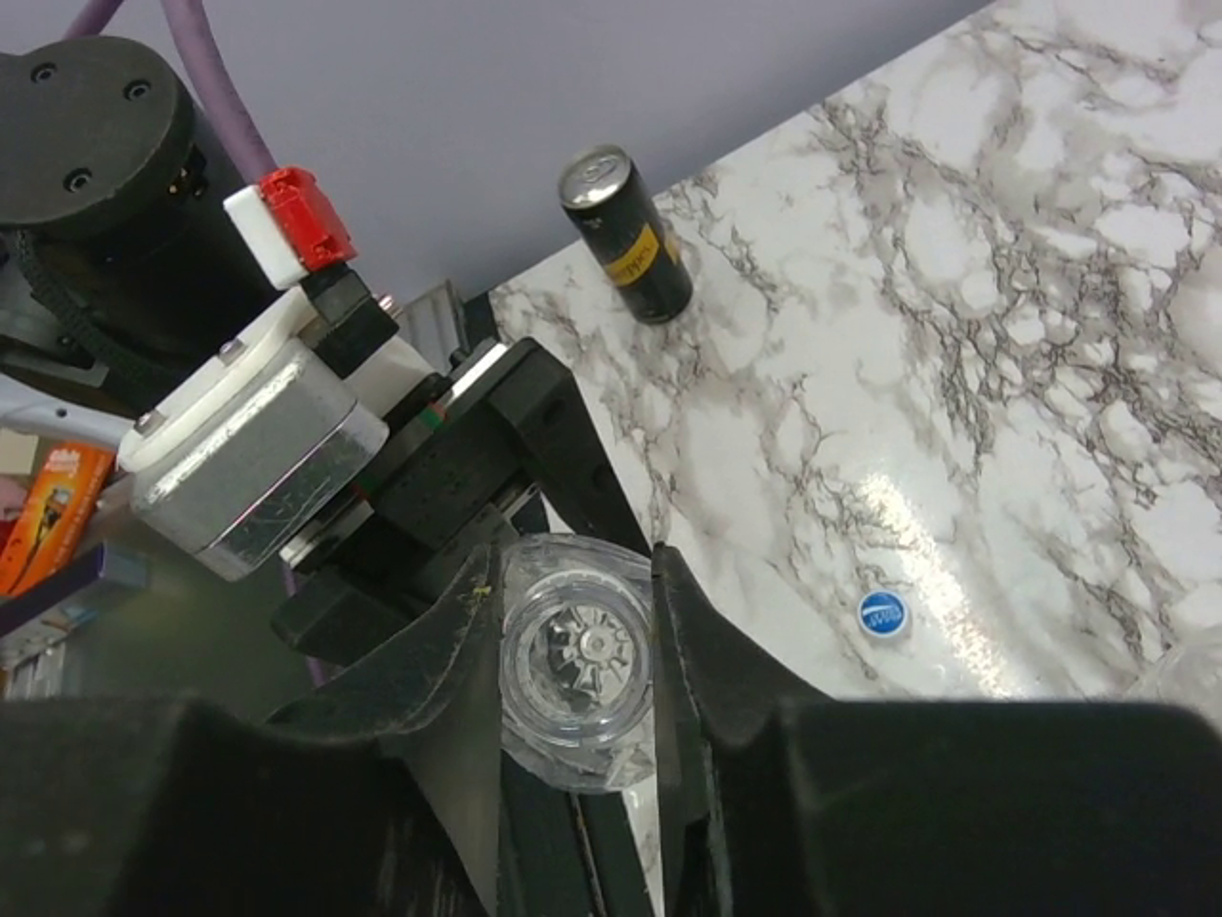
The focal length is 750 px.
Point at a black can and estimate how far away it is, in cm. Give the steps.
Pixel: (604, 199)
Edge pixels: (596, 255), (660, 217)
Size in pixels = sqrt((660 - 596)^2 + (255 - 217)^2) = 74 px
True size: about 5.2 cm
Distance = focal length * true size / size in pixels = 750 * 5.2 / 74 = 52.7 cm
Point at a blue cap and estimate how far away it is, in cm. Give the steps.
Pixel: (884, 616)
Edge pixels: (858, 614), (907, 614)
Size in pixels = 907 - 858 = 49 px
True size: about 2.8 cm
Distance = focal length * true size / size in pixels = 750 * 2.8 / 49 = 42.9 cm
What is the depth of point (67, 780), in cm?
3.2
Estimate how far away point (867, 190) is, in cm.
58.8
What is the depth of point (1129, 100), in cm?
52.8
